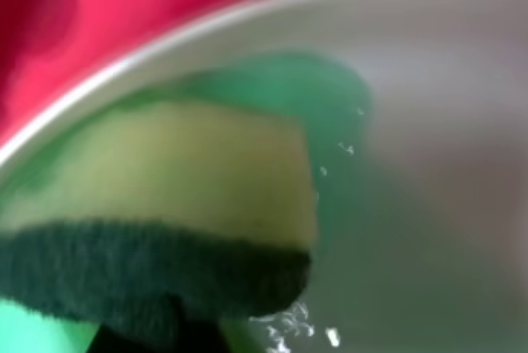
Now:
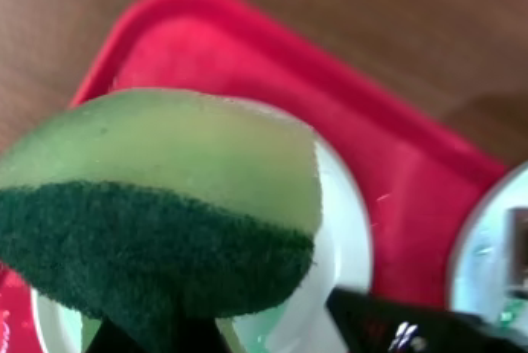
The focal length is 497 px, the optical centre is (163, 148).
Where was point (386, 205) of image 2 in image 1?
out of view
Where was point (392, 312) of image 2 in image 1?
out of view
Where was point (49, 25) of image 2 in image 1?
out of view
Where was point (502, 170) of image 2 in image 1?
out of view
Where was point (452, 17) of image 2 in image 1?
out of view
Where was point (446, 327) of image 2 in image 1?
out of view
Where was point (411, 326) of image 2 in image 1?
out of view
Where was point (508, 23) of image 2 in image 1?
out of view
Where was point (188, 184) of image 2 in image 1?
moved
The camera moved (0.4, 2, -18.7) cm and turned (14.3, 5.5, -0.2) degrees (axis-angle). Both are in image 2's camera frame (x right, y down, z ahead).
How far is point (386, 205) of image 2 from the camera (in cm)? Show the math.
In image 1: out of view, so can't triangulate
Depth by eye ≈ 29.7 cm
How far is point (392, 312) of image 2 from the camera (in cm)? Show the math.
In image 1: out of view, so can't triangulate
Depth by eye ≈ 24.9 cm
